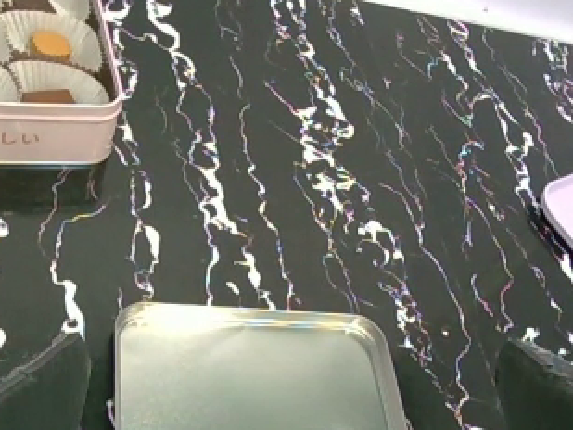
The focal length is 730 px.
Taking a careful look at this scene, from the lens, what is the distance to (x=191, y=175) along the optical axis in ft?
1.813

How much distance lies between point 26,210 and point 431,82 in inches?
17.08

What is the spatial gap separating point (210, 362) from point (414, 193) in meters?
0.260

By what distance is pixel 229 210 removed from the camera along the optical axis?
54.2 centimetres

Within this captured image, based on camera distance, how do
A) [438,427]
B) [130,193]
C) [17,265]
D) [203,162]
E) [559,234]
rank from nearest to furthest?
[17,265] → [438,427] → [130,193] → [203,162] → [559,234]

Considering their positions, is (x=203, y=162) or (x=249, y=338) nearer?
(x=249, y=338)

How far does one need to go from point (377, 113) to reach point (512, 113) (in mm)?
173

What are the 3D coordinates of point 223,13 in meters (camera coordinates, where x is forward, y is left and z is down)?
(0.693, 0.059, -0.187)

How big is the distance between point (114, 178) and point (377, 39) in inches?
14.01

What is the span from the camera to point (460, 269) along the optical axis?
1.931 ft

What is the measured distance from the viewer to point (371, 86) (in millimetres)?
703

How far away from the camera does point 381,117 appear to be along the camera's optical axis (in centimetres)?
67.8

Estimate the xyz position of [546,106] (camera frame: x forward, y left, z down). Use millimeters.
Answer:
(796, -285, -118)

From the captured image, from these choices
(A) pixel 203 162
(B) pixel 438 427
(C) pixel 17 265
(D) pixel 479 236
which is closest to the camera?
(C) pixel 17 265

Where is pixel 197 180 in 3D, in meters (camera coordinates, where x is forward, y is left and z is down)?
(0.550, 0.067, -0.025)

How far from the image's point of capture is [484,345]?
54.4cm

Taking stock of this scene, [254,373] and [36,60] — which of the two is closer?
[254,373]

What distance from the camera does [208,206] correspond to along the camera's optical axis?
0.538 metres

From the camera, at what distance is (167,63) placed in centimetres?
62.2

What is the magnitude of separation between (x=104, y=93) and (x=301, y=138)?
173mm

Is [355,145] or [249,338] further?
[355,145]

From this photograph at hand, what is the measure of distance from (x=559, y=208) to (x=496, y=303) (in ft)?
0.504

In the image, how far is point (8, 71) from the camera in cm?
50.8
